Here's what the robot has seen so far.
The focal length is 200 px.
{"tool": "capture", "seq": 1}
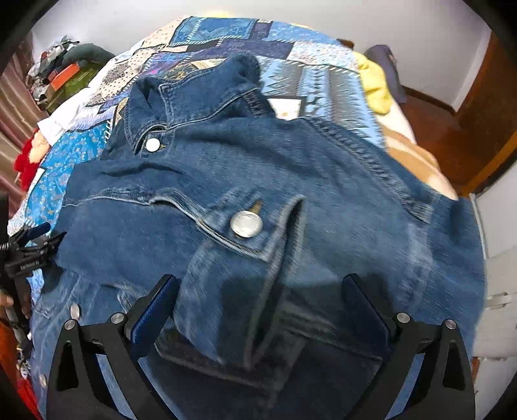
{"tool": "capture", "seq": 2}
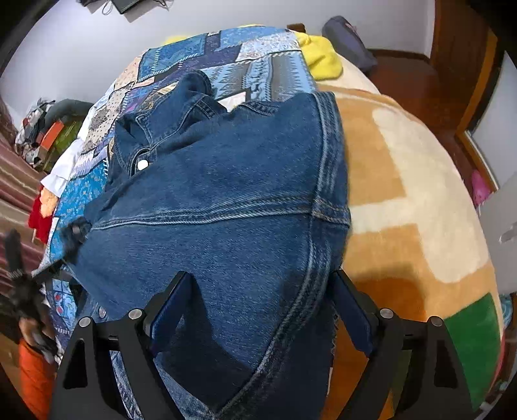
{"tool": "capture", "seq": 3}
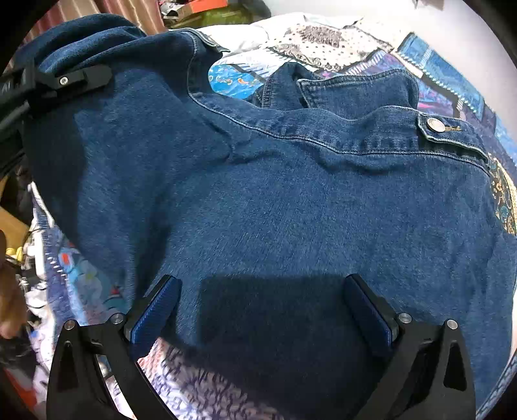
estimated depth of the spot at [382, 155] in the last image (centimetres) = 12.8
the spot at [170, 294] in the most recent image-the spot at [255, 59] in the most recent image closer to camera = spot at [170, 294] in the most recent image
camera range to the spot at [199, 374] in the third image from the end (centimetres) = 8.7
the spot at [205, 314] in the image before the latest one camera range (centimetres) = 10.4
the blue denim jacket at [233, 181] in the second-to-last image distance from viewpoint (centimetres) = 13.0
